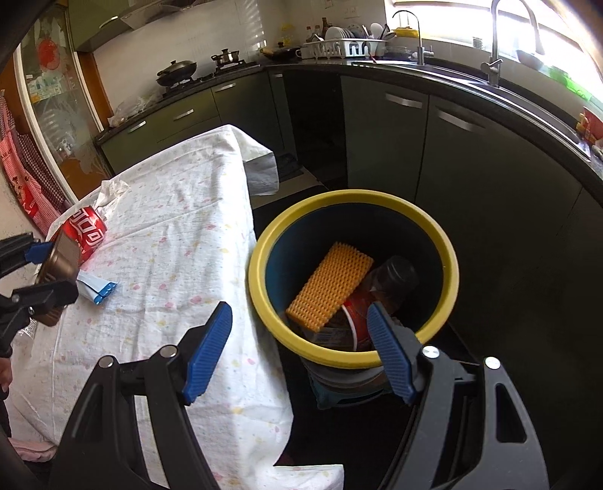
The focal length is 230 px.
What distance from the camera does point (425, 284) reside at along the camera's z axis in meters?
0.261

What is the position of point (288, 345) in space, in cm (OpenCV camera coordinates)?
(-0.9, 8.5, 18.9)

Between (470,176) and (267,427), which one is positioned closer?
(267,427)

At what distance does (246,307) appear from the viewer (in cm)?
21.0

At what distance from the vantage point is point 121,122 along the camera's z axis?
43.22 inches

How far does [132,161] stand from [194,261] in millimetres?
1592

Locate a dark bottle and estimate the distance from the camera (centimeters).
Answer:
(396, 275), 27.6 centimeters

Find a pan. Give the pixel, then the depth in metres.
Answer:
(177, 72), 1.079 metres

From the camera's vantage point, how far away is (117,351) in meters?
0.151

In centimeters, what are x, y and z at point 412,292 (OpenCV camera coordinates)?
(15.5, 6.2, 28.5)

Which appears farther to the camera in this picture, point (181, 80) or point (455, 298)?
point (181, 80)

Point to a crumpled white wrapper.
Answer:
(113,192)

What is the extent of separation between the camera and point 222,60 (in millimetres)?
1206

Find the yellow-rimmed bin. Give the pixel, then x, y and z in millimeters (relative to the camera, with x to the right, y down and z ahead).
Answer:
(264,256), at (-40, 11, 267)

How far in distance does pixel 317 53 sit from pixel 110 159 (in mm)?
1515

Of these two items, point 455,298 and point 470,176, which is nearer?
point 455,298

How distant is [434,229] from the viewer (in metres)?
0.244

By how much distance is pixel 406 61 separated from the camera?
71.0cm

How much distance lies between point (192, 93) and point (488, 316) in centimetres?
182.1

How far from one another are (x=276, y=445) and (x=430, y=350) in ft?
0.522

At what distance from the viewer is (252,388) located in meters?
0.152
